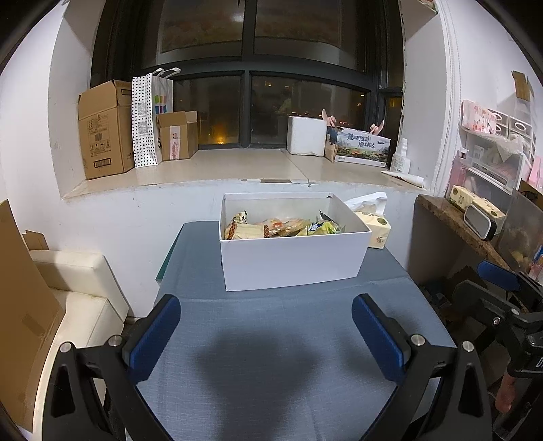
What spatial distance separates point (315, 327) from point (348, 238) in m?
0.171

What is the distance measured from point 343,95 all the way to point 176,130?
0.899 meters

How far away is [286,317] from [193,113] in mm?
1017

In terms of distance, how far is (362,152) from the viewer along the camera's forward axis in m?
0.854

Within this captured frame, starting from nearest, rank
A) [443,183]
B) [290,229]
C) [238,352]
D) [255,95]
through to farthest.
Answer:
[238,352]
[290,229]
[443,183]
[255,95]

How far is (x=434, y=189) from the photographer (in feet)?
2.126

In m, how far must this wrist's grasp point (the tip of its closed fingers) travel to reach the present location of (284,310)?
0.251

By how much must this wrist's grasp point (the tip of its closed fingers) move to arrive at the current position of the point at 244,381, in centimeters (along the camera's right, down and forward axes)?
(-3.2, 17.3, 11.2)

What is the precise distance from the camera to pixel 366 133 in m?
0.801

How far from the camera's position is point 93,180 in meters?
0.617

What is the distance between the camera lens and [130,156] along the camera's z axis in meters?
0.682

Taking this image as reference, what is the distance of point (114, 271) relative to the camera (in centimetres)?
68.5

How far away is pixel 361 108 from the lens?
0.967 meters

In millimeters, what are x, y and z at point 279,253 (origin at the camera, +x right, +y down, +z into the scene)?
(20, 32, 355)

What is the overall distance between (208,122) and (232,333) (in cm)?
101.0

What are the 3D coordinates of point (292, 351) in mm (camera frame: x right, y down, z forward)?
(39, 182, 288)

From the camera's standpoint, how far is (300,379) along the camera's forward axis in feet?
0.811

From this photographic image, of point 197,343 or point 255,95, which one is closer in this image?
point 197,343

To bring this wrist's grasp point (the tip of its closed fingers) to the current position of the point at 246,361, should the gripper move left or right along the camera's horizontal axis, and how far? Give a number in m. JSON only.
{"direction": "left", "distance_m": 0.032}

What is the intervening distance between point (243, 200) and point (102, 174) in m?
0.661

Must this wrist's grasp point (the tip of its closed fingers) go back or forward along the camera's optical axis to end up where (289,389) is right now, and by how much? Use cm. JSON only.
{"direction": "forward", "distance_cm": 10.2}

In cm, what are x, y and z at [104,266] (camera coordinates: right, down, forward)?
(-63.9, 12.2, 62.4)

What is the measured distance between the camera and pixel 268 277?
1.257 ft

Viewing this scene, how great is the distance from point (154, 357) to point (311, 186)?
594 mm

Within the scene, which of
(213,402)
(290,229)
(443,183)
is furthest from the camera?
(443,183)

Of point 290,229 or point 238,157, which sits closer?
point 290,229

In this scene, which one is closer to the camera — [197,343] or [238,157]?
[197,343]
